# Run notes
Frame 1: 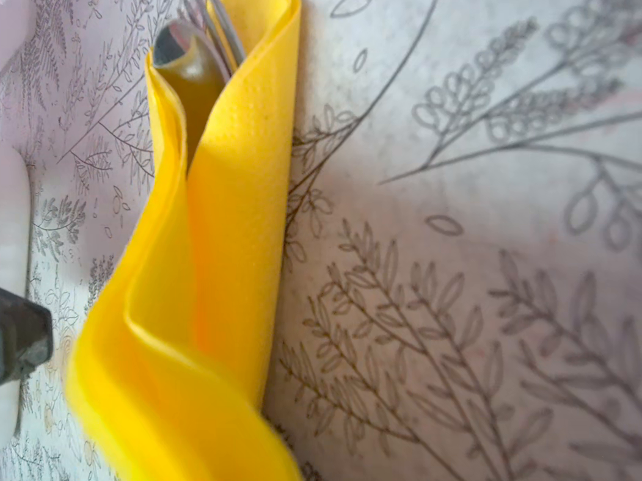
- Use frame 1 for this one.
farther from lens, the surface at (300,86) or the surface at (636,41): The surface at (300,86).
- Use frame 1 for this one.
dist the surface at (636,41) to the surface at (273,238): 0.059 meters.
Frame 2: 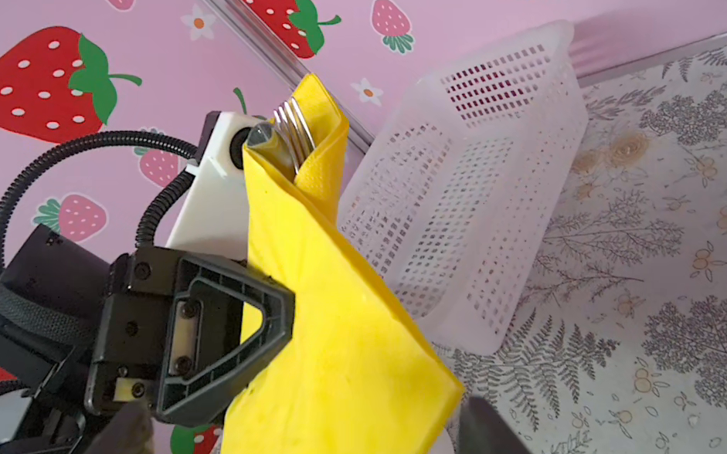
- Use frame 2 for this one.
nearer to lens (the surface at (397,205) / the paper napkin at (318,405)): The paper napkin at (318,405).
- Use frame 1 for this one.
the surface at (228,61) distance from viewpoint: 0.095 meters.
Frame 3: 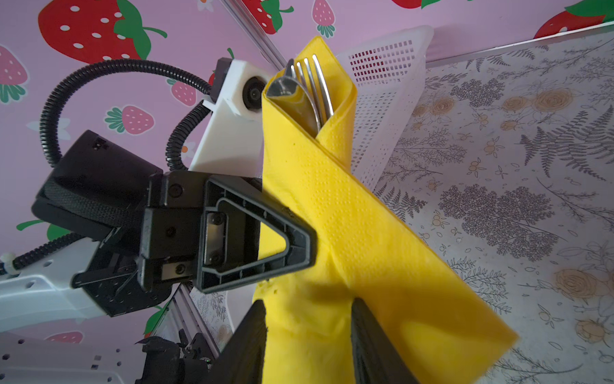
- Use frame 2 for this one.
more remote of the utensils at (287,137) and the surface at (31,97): The surface at (31,97).
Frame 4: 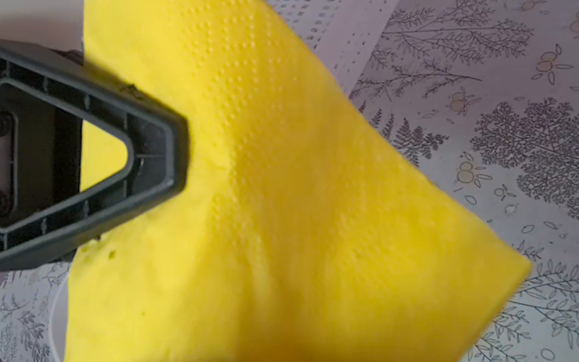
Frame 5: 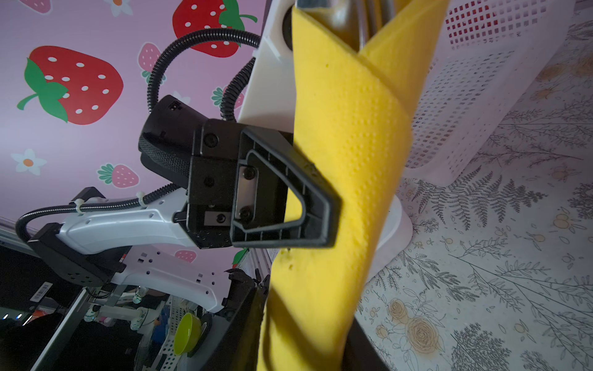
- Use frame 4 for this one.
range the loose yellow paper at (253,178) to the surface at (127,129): 0.034 meters.
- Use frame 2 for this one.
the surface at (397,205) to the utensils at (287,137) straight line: 0.489 meters.
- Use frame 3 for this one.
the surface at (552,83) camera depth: 0.331 meters.
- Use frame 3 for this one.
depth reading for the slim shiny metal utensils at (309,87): 0.112 meters.
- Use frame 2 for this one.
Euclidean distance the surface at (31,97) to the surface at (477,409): 0.806 meters.
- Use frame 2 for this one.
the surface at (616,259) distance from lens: 0.478 meters.
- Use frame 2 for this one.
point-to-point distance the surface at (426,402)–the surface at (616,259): 0.405 meters.
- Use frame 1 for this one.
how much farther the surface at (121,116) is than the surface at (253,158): 0.071 meters.
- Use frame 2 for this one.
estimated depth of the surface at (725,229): 0.426 meters.
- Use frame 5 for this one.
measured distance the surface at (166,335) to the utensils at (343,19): 1.000 meters.
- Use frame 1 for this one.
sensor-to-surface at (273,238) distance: 0.086 meters.
